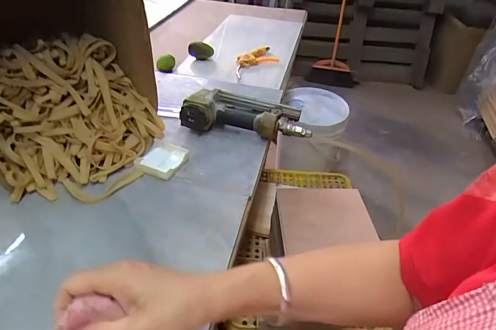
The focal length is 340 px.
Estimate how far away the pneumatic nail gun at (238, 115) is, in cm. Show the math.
Edge pixels: (179, 115), (311, 132)
True span: about 29.4 cm
Span in the image = sqrt((311 - 179)^2 + (132 - 115)^2) = 133 px
Distance = focal length * true span / span in the image = 340 * 29.4 / 133 = 75.2 cm
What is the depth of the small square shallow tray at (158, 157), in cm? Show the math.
Edge pixels: (134, 164), (188, 150)
True span: about 10.4 cm
Span in the image = sqrt((188 - 134)^2 + (164 - 150)^2) = 56 px
Distance = focal length * true span / span in the image = 340 * 10.4 / 56 = 63.1 cm
